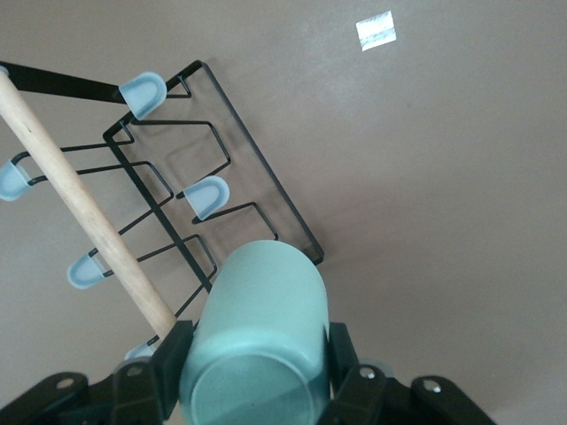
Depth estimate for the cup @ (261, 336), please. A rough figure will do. around 119 millimeters
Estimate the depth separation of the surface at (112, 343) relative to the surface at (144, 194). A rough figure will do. around 62 millimeters
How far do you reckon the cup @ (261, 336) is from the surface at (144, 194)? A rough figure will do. around 291 millimeters
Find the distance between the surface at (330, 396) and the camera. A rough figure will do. around 132 millimeters
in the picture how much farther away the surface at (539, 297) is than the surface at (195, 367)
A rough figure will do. around 209 millimeters
